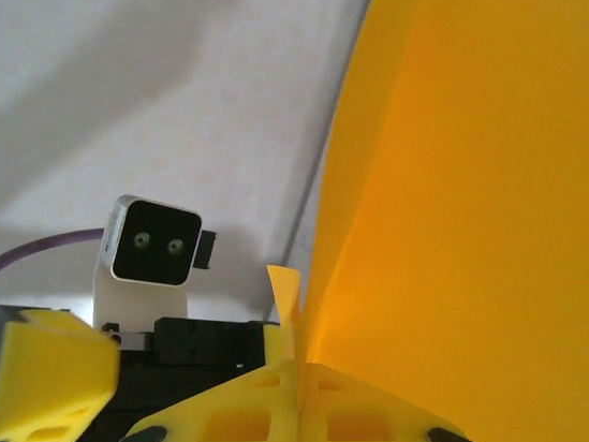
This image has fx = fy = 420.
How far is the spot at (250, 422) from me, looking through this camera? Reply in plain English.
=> About 7.1 cm.
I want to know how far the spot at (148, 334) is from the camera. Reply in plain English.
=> Approximately 22.0 cm.
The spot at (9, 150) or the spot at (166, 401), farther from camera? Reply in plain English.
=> The more distant is the spot at (9, 150).
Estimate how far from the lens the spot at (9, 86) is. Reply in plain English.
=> Maybe 59.2 cm.
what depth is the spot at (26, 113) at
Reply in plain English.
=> Looks like 60.4 cm.
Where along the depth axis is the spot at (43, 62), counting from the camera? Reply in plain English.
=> That's 59.9 cm.
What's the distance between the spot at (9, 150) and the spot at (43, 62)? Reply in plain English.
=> Roughly 13.5 cm in a straight line.
